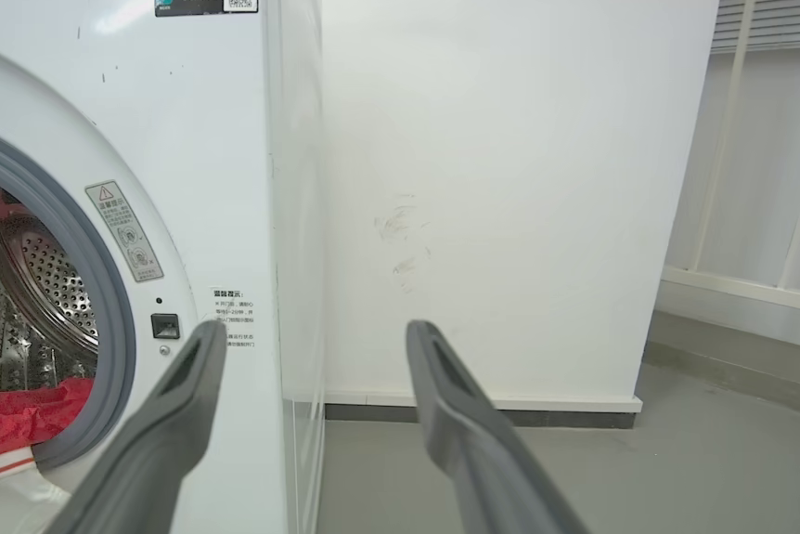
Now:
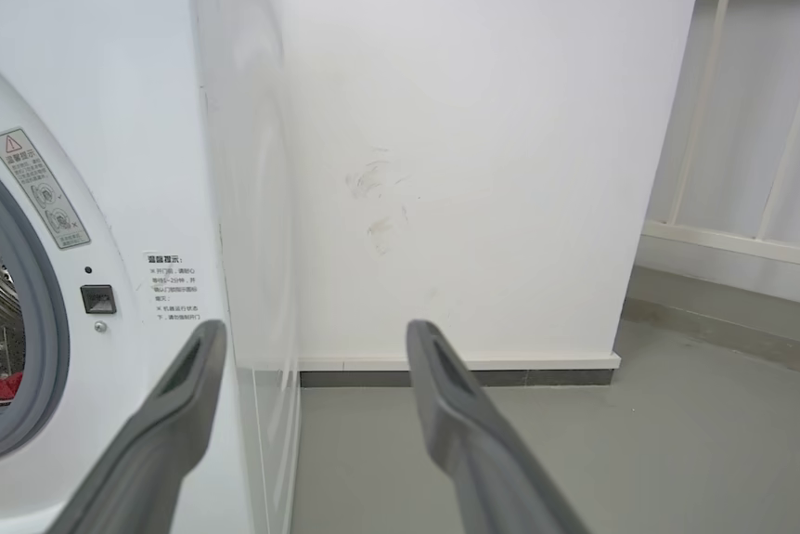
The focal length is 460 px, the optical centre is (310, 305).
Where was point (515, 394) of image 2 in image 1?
[536, 434]
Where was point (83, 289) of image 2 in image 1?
[153, 317]
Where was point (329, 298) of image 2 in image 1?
[355, 333]
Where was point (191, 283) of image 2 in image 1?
[249, 315]
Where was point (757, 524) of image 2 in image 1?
out of view
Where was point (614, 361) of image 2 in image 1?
[636, 405]
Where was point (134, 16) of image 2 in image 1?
[219, 96]
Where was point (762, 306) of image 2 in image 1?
[786, 355]
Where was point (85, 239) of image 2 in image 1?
[159, 274]
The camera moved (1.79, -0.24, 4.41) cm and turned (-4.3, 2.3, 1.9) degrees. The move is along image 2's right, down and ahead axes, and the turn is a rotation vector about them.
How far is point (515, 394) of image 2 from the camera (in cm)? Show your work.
Match in image 1: (536, 434)
Lens distortion: small
With the camera's turn undone = (536, 434) rotated by (4.3, -2.3, -1.9) degrees = (513, 389)
Disparity in y = 389 - 394 = -5 px, too small to triangulate
Depth ~ 100.8 cm
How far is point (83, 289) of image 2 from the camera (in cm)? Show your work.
Match in image 1: (153, 317)
Lens distortion: small
With the camera's turn undone = (153, 317) rotated by (4.3, -2.3, -1.9) degrees = (132, 288)
Disparity in x = 132 - 83 = 49 px
Pixels from centre = 132 - 310 = -178 px
Depth = (focal length * move right - pixels from centre * move ahead) / disparity = (460 * 1.79 - (-178) * 4.41) / 49 = (823.4 - (-784.98)) / 49 = 1608.38 / 49 = 32.8 cm
